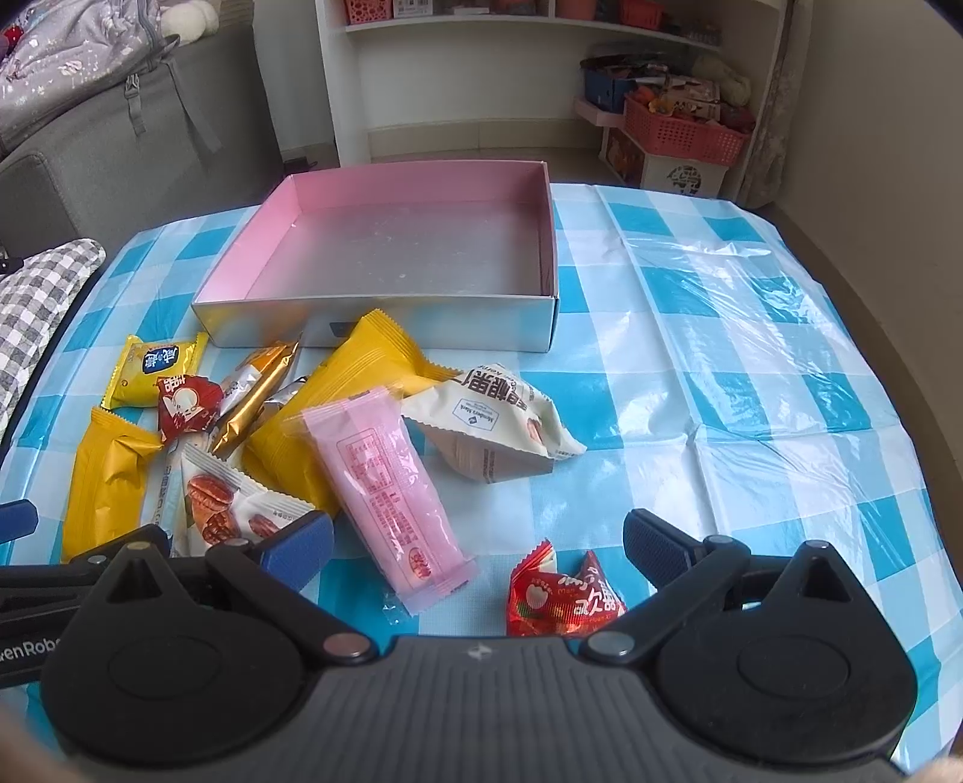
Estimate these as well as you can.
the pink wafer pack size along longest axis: 99 mm
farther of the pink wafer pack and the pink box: The pink box
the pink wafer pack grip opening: 38 mm
